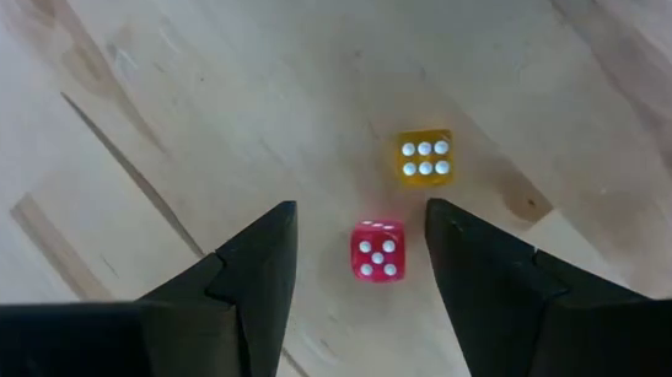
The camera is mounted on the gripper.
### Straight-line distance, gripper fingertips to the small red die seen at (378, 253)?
1.0 cm

